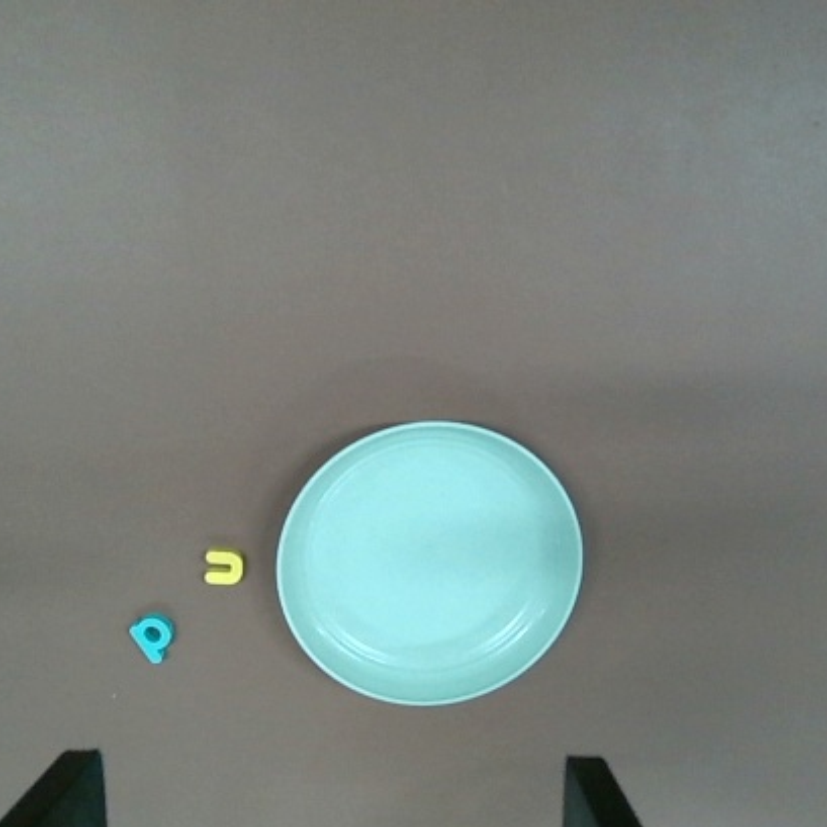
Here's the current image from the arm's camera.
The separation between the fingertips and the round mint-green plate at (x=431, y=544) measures 14.2 inches.
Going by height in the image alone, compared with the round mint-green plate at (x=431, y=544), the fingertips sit lower.
